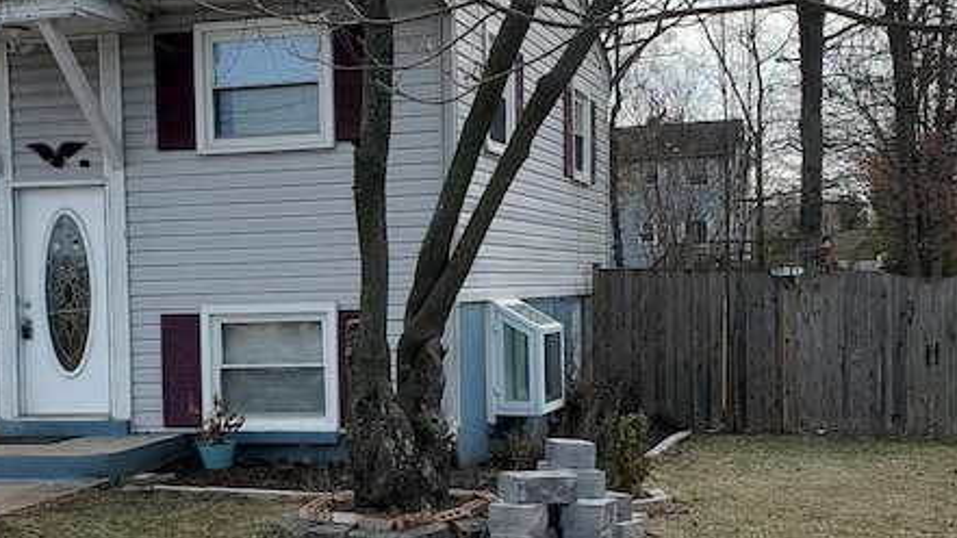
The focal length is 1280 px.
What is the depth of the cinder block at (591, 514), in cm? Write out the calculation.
Endpoints: (559, 522), (616, 511)
True size ≈ 30.7 cm
Apparent size = √((616 - 559)² + (522 - 511)²) = 58 px
Distance = focal length · true size / apparent size = 1280 · 30.7 / 58 = 677.5 cm
